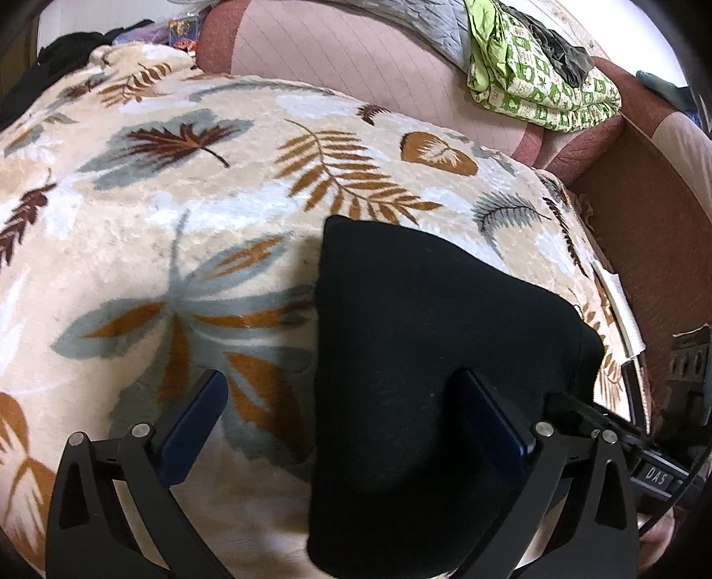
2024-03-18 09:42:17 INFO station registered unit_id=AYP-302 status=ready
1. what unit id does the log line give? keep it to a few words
AYP-302
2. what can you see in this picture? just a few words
patterned sheet, black item, pink backrest, folded fabrics, gripper
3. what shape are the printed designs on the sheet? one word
leaves
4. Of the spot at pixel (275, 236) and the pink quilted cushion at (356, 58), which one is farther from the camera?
the pink quilted cushion at (356, 58)
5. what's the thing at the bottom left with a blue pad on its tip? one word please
gripper
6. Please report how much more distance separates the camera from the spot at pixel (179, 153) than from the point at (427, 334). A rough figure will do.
0.08 metres
